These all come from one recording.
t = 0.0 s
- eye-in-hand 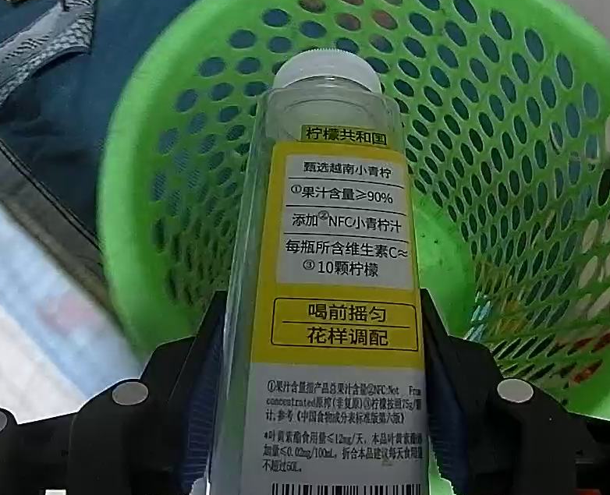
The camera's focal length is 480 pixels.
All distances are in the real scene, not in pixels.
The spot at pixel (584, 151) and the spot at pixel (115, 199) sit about 24.8 cm from each other.
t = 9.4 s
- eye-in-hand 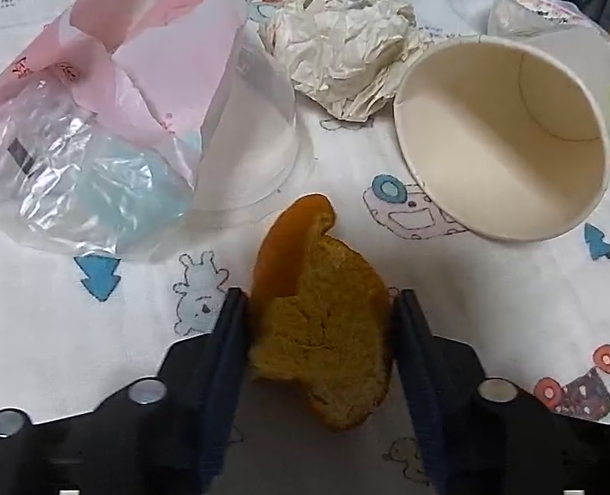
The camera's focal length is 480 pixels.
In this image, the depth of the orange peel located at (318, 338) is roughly 11.3 cm.
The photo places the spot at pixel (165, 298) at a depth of 13.8 cm.
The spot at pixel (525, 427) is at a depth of 7.1 cm.
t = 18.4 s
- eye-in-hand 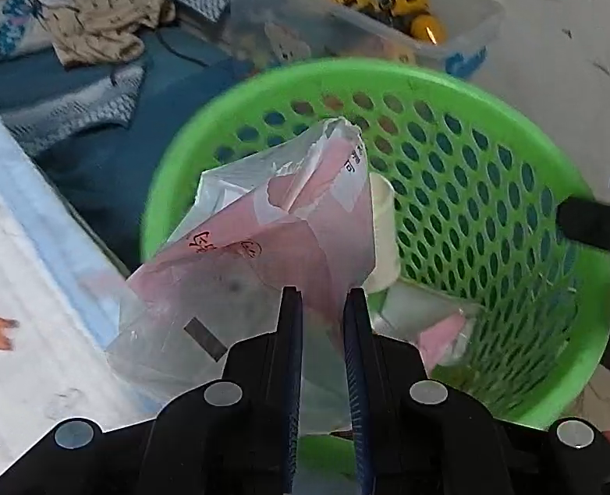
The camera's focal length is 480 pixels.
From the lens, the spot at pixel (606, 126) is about 72.4 cm away.
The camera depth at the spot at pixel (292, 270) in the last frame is 15.6 cm.
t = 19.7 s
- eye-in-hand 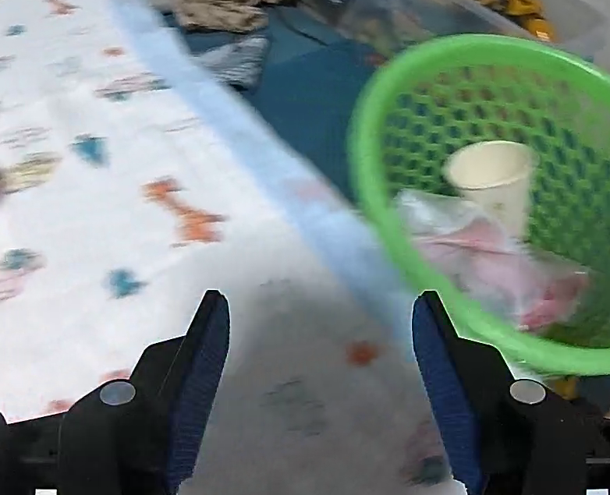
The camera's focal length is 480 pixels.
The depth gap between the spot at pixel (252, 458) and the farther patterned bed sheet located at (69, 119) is 9.5 cm.
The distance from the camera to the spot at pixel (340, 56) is 89.5 cm.
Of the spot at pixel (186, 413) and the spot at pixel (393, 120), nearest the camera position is the spot at pixel (186, 413).
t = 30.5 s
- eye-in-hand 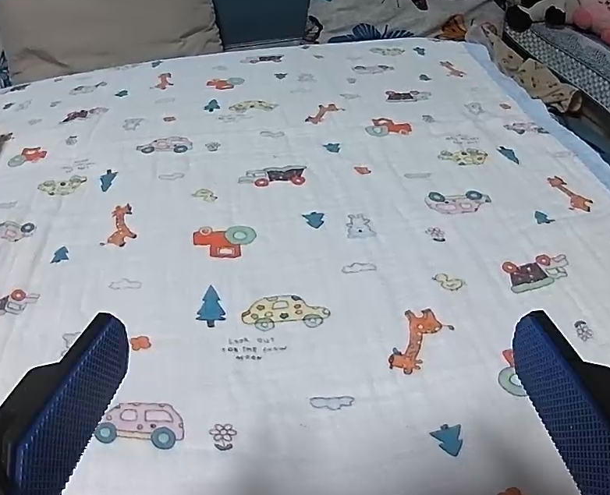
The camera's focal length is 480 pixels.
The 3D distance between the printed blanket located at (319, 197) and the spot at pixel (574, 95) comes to 103.1 cm.
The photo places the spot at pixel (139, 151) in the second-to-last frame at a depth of 26.5 cm.
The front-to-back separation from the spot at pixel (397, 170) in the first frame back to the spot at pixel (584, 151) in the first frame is 12.8 cm.
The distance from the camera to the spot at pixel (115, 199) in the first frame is 17.7 cm.
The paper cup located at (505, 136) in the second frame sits 17.1 cm from the camera.
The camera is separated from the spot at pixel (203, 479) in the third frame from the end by 6.1 cm.
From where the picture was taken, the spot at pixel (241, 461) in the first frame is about 8.0 cm away.
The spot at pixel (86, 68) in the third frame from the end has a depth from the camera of 81.5 cm.
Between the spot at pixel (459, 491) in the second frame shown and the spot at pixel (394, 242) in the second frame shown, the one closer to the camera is the spot at pixel (459, 491) in the second frame shown.
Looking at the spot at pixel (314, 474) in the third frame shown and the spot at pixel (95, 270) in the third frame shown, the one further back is the spot at pixel (95, 270) in the third frame shown.
